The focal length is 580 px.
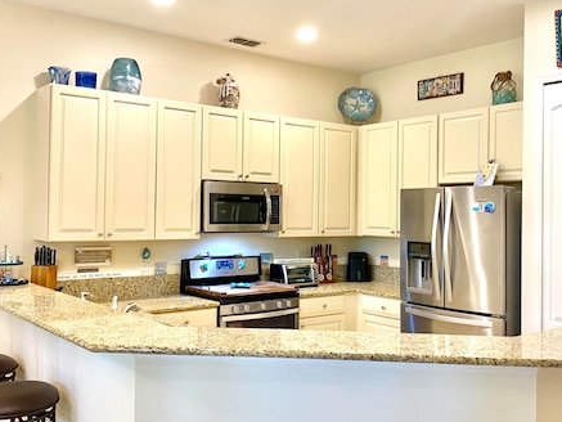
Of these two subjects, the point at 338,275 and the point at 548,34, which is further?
the point at 338,275

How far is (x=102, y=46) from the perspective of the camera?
13.7 ft

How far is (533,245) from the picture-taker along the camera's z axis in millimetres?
3459

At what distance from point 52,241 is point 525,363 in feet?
9.82

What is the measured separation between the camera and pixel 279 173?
15.6 feet

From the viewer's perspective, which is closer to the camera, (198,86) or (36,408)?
(36,408)

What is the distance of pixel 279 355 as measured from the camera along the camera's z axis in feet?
5.83

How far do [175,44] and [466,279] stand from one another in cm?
279

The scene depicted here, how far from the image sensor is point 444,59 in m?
4.83

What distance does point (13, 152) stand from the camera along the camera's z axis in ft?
12.8

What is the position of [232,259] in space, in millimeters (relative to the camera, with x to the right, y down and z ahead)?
(-395, 392, 4721)

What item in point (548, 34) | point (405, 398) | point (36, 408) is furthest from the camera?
point (548, 34)

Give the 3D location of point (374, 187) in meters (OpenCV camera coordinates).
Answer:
(0.83, -0.21, 5.04)

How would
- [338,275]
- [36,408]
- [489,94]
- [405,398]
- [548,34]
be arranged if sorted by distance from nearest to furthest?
1. [405,398]
2. [36,408]
3. [548,34]
4. [489,94]
5. [338,275]

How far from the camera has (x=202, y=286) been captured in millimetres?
4529

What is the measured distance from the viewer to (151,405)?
2.03m

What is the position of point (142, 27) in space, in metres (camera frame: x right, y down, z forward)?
(-1.02, -1.35, 4.30)

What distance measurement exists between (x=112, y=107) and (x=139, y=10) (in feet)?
2.22

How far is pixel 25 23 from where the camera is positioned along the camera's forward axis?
3.89 m

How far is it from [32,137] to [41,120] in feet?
0.64

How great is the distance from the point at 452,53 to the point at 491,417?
11.8ft

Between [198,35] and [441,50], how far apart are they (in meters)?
1.97

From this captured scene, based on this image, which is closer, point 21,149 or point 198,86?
point 21,149
